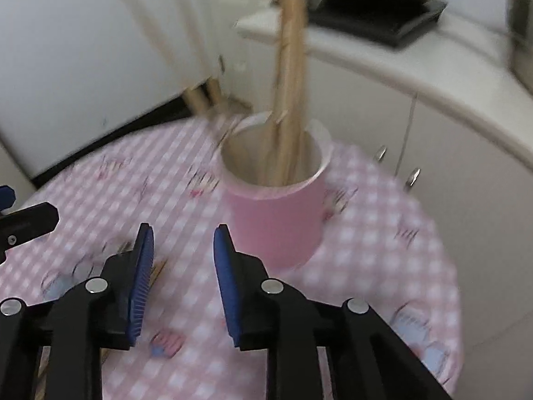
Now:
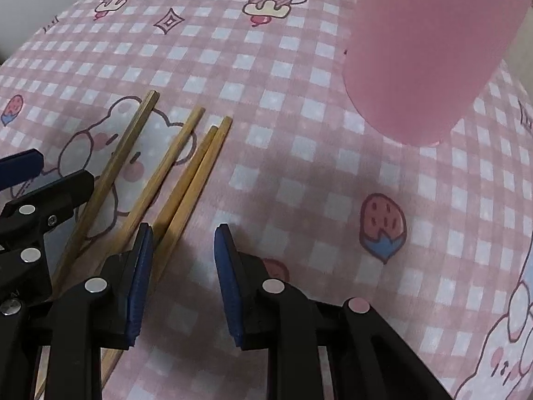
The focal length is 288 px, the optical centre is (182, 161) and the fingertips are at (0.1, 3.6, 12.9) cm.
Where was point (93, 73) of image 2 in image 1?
[96, 221]
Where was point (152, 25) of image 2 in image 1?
[133, 192]
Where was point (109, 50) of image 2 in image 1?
[106, 206]
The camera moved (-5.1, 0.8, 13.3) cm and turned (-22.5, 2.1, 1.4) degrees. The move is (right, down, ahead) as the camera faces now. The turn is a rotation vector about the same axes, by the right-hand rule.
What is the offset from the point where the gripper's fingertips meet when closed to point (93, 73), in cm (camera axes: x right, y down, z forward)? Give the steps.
Same point in image 1: (96, 221)
Lens distortion: too large to triangulate
Depth ~ 20.0 cm
Right of the camera ~ -6.6 cm
Down from the camera ~ -6.5 cm
From the fingertips = (right, down, depth) - fingertips = (-6.6, -6.5, 20.0) - (0.1, 3.6, 12.9) = (-6.7, -10.1, 7.1) cm
Between the fingers? no
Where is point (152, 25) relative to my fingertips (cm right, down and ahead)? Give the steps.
Same point in image 1: (133, 192)
Lens distortion: too large to triangulate
Depth ~ 20.7 cm
Right of the camera ~ -2.3 cm
Down from the camera ~ -10.7 cm
From the fingertips = (right, down, depth) - fingertips = (-2.3, -10.7, 20.7) - (0.1, 3.6, 12.9) = (-2.4, -14.3, 7.8) cm
Between the fingers? no
